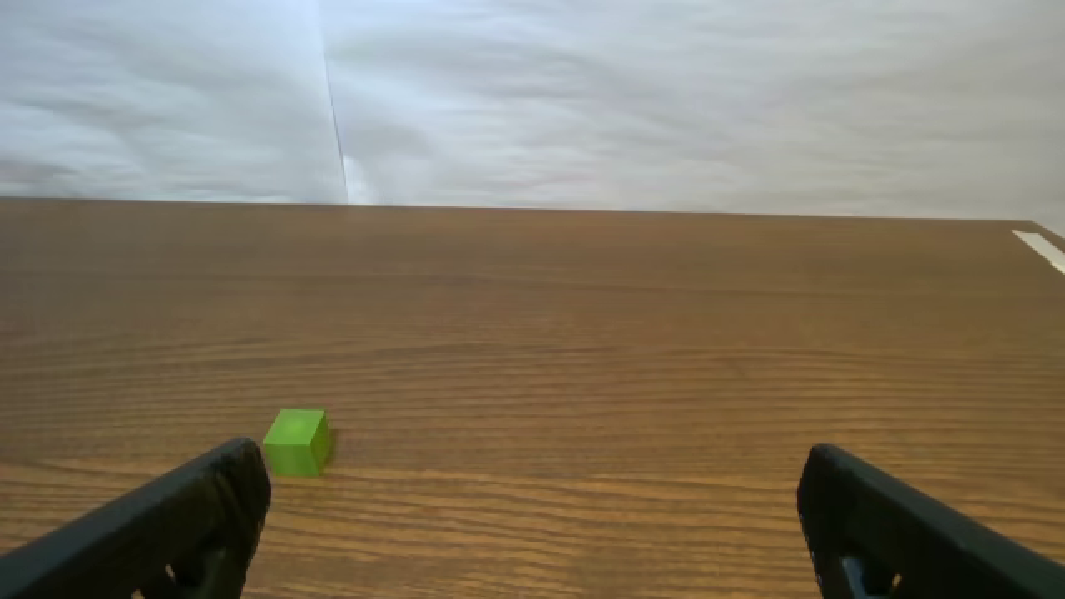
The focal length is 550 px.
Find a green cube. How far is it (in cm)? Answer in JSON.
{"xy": [297, 443], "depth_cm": 30.2}
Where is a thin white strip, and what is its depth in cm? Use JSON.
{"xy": [1037, 242], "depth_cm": 59.6}
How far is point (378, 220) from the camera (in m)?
0.613
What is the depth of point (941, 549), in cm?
6.7
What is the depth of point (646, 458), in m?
0.328
